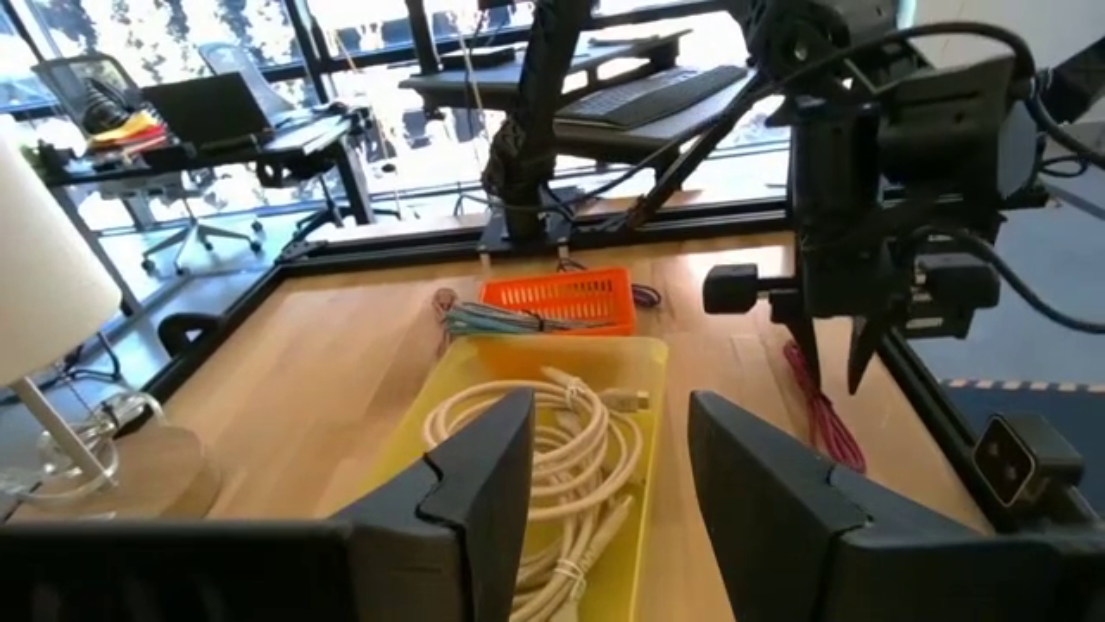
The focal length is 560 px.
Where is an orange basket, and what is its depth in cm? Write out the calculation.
Location: (589, 294)
Opposite edges: (482, 301), (632, 301)
Apparent size = 632 - 482 = 150 px
True size ~ 15.4 cm
Distance from the camera = focal length * true size / apparent size = 560 * 15.4 / 150 = 57.5 cm
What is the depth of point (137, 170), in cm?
198.2
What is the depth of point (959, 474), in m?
0.384
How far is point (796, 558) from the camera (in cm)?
6.6
